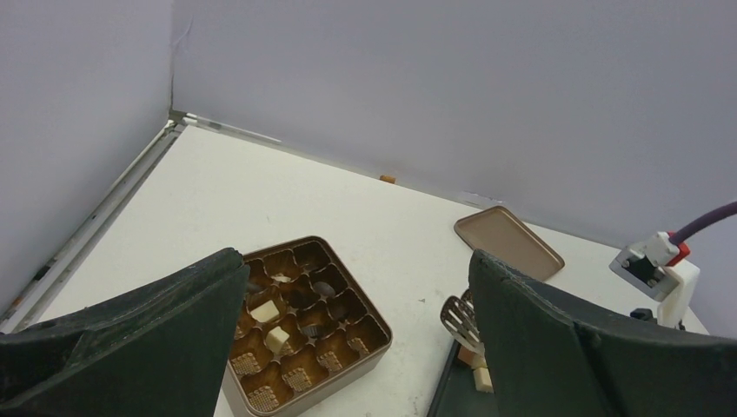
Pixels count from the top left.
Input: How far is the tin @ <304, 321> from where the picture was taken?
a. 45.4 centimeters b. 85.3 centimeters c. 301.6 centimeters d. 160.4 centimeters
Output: a.
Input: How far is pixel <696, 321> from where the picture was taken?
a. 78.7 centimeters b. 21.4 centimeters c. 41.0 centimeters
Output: a.
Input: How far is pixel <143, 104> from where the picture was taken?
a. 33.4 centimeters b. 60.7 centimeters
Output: b.
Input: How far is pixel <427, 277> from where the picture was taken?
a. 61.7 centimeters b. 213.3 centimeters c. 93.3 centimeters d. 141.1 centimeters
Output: a.
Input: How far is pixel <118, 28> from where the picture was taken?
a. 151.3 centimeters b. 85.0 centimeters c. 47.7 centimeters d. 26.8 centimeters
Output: c.
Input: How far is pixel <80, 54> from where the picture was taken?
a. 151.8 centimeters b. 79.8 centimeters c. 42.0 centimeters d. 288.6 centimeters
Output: c.
